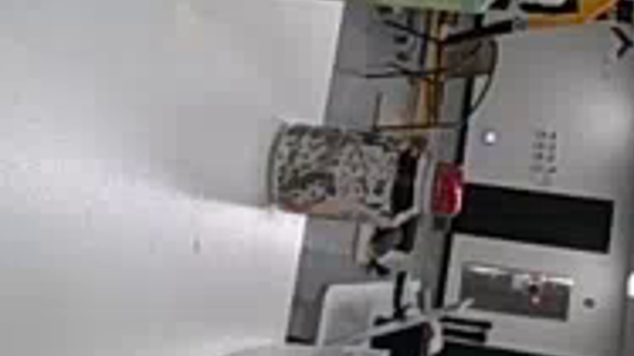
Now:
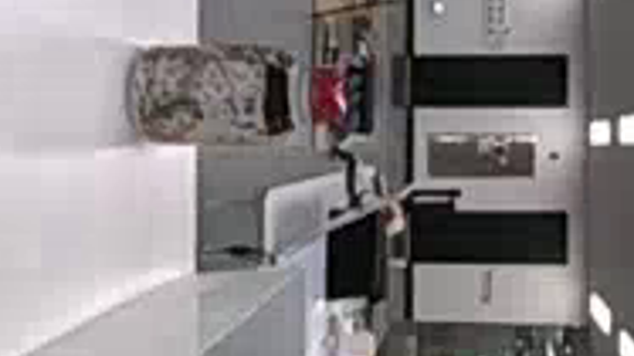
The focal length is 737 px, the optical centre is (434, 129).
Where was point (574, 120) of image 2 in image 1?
[614, 268]
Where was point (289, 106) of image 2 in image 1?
[413, 194]
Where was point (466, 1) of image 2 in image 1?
[518, 135]
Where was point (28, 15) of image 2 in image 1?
[219, 77]
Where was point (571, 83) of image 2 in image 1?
[614, 230]
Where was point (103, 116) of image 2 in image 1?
[247, 178]
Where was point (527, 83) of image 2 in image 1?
[569, 224]
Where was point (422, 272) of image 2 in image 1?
out of view
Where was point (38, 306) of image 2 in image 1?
[175, 341]
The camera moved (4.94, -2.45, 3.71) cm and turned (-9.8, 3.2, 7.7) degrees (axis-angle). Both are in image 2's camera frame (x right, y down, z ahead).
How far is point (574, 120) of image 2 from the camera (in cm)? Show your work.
Same point in image 1: (614, 268)
Lens distortion: small
Corrected for the turn = (614, 268) rotated by (9.8, -3.2, -7.7) degrees = (577, 118)
Shift in x = 577 - 574 = 3 px, too small to triangulate
Estimated depth ≈ 983.8 cm
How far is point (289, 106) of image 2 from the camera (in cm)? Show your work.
Same point in image 1: (413, 194)
Lens distortion: small
Corrected for the turn = (413, 194) rotated by (9.8, -3.2, -7.7) degrees = (372, 73)
Shift in x = 372 - 289 = 83 px
Pixels from centre = 372 - 434 = -62 px
Depth = (focal length · move right - pixels from centre · move ahead) / shift = (737 · 4.94 - (-62) · 3.71) / 83 = (3640.78 - (-230.02)) / 83 = 3870.8 / 83 = 46.6 cm
